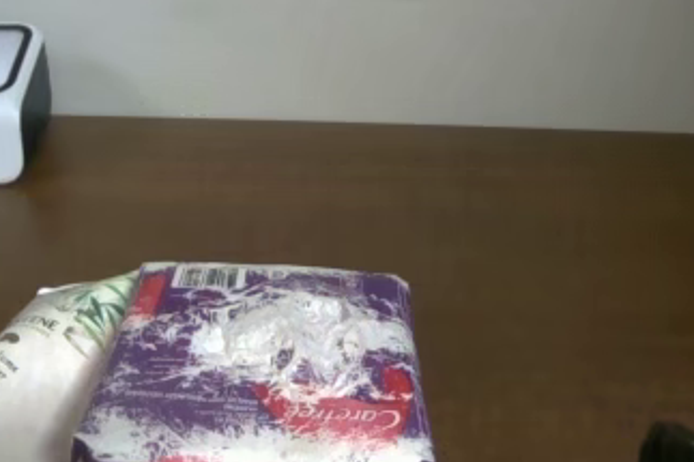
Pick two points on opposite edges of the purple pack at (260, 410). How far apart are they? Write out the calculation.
Actual size ≈ 12.1 cm
Edge pixels: (93, 401), (425, 419)
Size in pixels = √((425 − 93)² + (419 − 401)²) = 332 px
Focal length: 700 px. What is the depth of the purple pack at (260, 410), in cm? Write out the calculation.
Depth = focal length × actual size ÷ size in pixels = 700 × 12.1 ÷ 332 = 25.5 cm
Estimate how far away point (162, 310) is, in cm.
30.0
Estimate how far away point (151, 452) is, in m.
0.238
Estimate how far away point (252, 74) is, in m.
0.615
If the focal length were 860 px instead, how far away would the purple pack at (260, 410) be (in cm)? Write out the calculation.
Depth = focal length × actual size ÷ size in pixels = 860 × 12.1 ÷ 332 = 31.3 cm
